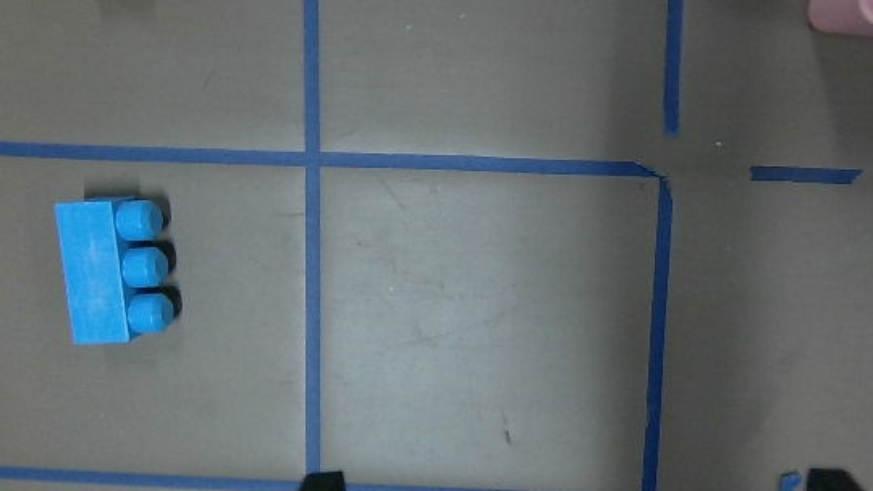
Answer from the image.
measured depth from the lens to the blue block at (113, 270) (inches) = 19.2
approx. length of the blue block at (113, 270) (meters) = 0.095
